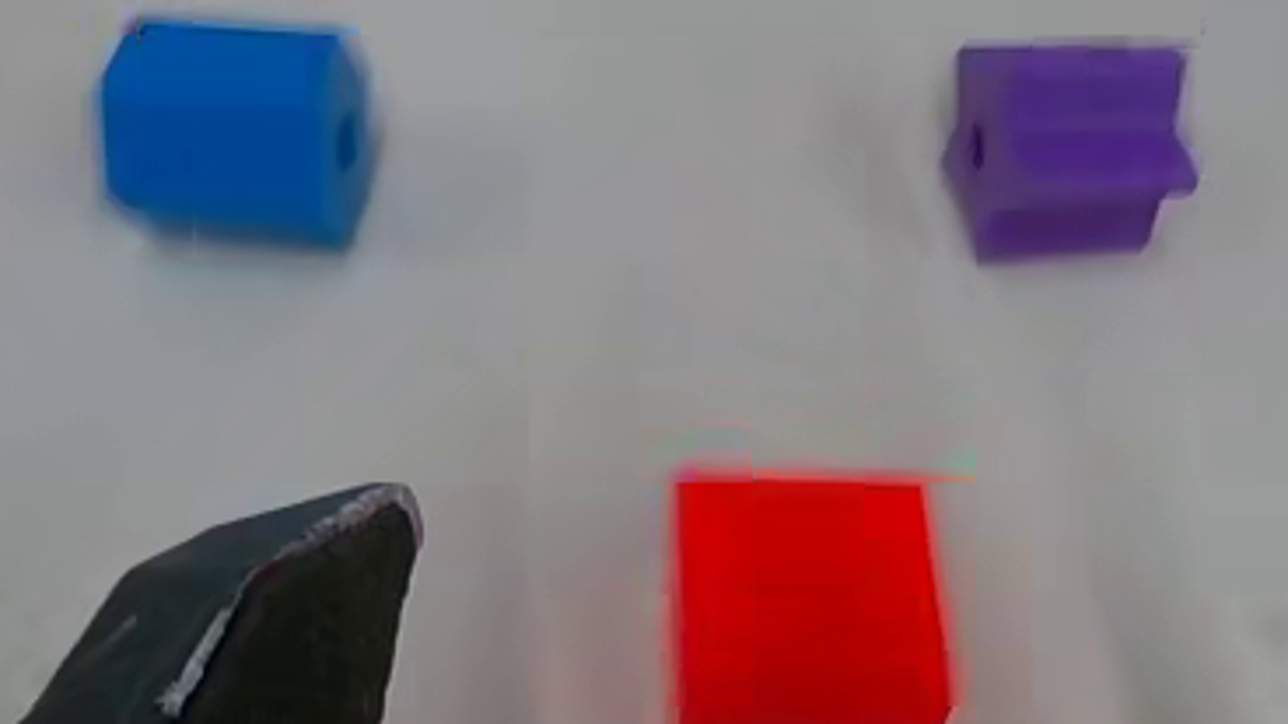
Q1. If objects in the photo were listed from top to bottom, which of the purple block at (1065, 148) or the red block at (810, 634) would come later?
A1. the red block

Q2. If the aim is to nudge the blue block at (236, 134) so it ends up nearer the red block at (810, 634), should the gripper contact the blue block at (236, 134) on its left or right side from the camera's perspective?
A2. left

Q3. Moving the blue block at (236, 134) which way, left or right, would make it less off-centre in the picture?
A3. right

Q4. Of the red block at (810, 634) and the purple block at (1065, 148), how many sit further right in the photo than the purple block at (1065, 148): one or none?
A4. none

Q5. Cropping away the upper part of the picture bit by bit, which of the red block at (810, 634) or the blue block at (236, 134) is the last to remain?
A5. the red block

